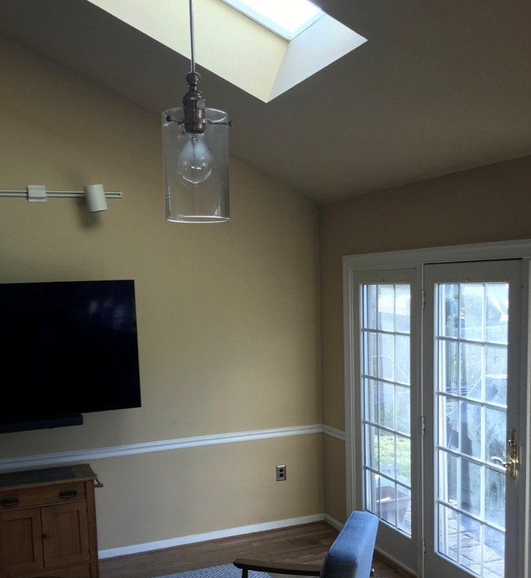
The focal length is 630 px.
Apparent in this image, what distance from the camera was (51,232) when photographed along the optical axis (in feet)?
13.1

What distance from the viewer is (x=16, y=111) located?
392 cm

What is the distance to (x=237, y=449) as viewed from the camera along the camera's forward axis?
4505 millimetres

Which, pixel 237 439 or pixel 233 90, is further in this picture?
pixel 237 439

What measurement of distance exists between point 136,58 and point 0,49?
1.03 m

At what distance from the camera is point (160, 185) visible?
4236 millimetres

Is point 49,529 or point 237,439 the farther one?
point 237,439

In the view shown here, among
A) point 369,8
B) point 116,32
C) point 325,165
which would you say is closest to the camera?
point 369,8

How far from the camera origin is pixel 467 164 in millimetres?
3194

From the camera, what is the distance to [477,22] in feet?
6.85

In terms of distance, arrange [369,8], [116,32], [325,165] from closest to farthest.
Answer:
[369,8]
[116,32]
[325,165]

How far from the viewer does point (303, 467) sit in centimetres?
471

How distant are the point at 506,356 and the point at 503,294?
0.31 m

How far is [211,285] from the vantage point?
4392 millimetres

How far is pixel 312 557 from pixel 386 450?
85cm

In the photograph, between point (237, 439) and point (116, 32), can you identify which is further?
point (237, 439)

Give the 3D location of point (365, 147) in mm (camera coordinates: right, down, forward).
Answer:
(542, -770, 3404)

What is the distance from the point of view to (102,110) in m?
4.10

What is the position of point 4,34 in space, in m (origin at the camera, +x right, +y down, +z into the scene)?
(-1.57, -1.53, 3.86)

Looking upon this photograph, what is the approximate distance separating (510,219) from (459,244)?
1.24 ft

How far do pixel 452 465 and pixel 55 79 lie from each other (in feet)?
10.9

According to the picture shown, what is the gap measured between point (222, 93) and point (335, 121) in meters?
0.65

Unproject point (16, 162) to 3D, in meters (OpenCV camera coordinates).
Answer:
(-1.53, -0.77, 3.93)
